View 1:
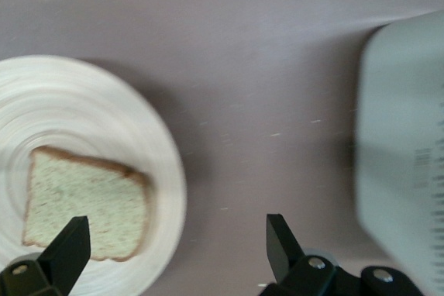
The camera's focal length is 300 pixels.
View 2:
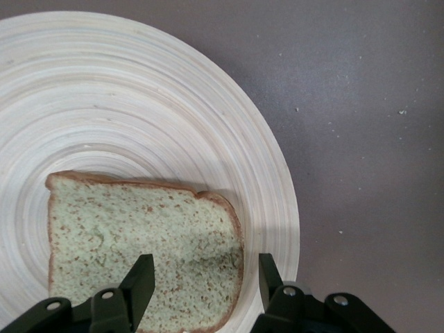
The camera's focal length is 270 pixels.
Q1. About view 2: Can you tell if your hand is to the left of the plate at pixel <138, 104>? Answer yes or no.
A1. No

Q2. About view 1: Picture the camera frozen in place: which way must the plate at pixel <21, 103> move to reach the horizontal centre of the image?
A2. Right

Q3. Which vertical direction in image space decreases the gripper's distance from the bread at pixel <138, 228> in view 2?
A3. Up

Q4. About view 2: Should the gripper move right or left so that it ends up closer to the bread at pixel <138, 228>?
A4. Left

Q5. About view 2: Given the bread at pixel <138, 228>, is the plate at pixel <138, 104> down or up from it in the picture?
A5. Up

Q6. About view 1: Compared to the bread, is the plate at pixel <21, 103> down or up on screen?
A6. Up

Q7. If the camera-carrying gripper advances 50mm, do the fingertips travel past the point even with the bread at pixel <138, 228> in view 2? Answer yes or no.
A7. Yes

